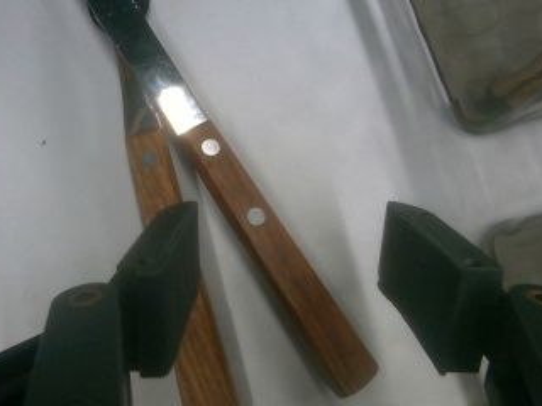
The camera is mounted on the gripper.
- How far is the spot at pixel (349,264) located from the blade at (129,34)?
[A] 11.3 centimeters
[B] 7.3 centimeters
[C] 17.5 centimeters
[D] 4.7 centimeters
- A
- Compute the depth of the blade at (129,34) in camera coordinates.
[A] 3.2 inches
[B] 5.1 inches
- B
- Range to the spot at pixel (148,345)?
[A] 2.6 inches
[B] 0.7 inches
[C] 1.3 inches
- A
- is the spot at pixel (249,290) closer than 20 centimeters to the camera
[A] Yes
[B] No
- A
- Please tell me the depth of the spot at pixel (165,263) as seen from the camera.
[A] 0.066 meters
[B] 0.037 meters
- A
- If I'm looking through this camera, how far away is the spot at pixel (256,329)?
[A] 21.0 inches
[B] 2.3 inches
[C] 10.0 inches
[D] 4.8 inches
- D
